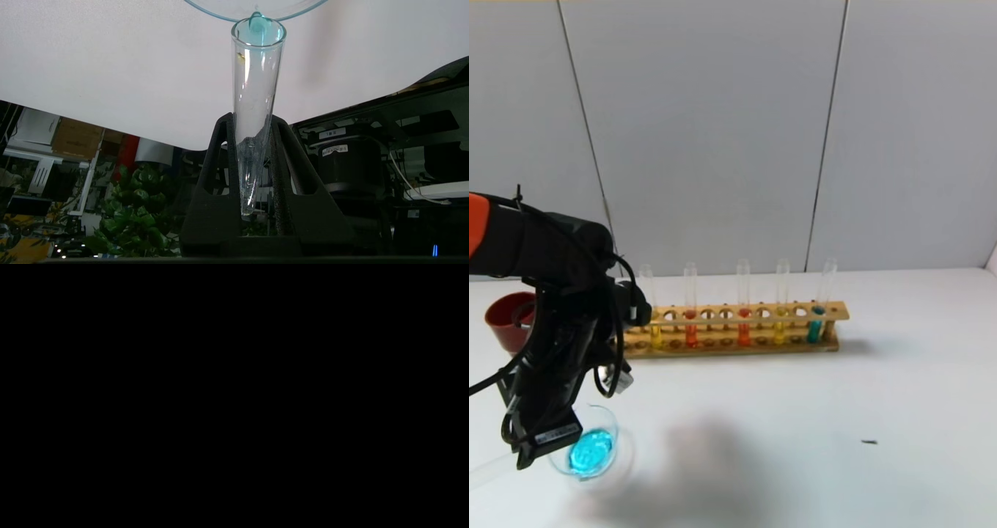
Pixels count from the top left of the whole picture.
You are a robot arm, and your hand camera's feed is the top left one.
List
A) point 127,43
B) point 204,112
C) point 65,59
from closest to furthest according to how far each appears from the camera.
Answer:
point 127,43 → point 65,59 → point 204,112

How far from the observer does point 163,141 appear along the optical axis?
471 millimetres

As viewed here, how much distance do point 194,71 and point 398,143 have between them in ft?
1.051

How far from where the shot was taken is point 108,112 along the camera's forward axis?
1.172 feet

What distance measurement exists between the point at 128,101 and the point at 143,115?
1.70 inches

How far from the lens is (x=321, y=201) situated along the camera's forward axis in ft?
0.258

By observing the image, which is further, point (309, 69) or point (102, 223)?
point (102, 223)

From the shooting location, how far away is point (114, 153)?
3.294 m

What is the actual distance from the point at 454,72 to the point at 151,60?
0.286m

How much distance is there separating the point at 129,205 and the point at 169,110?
6.497 ft

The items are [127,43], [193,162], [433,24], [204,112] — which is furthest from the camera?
[193,162]

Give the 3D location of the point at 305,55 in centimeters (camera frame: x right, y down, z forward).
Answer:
(6.2, -6.3, 19.9)

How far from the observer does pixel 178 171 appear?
7.298 feet

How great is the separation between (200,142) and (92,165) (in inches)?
87.15

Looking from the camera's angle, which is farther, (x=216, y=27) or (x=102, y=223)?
(x=102, y=223)

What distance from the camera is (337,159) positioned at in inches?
12.74

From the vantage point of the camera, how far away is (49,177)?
88.38 inches

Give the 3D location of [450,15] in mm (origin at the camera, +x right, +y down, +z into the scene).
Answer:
(140, -74, 151)

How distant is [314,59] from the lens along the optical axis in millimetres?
203

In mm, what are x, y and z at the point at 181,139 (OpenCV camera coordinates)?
(-96, 17, 449)

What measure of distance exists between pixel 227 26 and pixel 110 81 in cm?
16.5

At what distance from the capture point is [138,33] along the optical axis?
19.3 centimetres

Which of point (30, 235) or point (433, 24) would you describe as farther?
point (30, 235)
